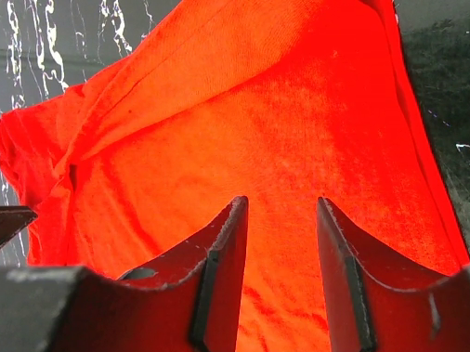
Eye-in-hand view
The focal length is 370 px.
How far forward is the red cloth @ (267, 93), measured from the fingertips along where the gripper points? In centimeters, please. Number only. 10.9
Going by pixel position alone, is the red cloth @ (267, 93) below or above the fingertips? above
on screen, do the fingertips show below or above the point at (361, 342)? above
